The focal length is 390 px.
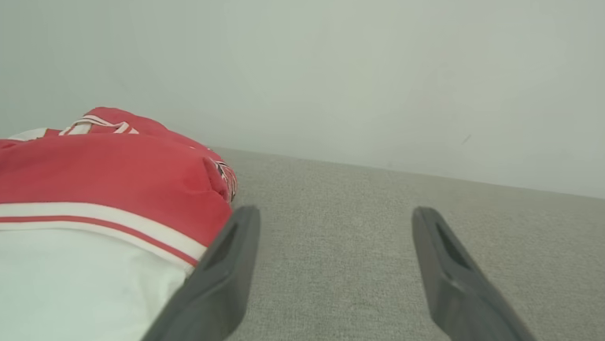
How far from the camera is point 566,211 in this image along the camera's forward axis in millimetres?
434

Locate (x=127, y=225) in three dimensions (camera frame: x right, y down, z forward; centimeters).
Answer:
(-10.7, 3.4, 23.4)

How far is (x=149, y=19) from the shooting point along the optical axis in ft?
2.021

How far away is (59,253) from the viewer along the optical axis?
23.3 centimetres

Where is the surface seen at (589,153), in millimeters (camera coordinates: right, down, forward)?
(514, -33, 643)

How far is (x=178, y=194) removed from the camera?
0.245m

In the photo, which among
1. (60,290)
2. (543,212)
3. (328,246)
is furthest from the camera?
(543,212)

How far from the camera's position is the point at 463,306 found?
73 millimetres

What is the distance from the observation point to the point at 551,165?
2.157 feet

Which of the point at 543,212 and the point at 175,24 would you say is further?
the point at 175,24

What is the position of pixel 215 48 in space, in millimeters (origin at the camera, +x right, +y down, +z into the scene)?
(-138, -193, 626)

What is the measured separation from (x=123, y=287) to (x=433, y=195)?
334mm

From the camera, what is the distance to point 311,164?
472 millimetres

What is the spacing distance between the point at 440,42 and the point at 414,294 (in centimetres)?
45.5

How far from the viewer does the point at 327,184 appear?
425 mm

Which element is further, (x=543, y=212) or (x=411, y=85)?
(x=411, y=85)

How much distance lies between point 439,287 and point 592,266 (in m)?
0.353

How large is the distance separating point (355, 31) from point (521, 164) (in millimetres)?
380

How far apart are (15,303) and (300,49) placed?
20.02 inches

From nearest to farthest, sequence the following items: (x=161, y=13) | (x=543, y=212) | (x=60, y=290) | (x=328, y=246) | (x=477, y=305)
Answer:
(x=477, y=305), (x=60, y=290), (x=328, y=246), (x=543, y=212), (x=161, y=13)

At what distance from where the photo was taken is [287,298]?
10.39 inches

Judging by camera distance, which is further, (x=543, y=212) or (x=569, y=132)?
(x=569, y=132)

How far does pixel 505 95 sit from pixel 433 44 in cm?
15.2
